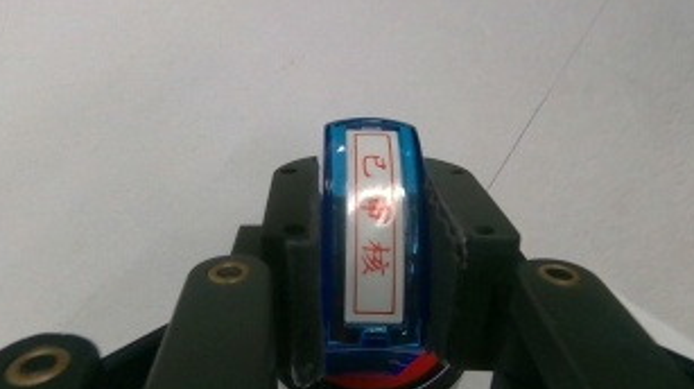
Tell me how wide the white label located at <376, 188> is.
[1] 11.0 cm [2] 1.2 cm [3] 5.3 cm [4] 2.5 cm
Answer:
2
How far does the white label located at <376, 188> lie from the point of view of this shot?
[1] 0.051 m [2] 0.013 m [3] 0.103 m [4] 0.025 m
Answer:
3
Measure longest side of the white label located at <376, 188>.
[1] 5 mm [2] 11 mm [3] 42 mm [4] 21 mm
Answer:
3
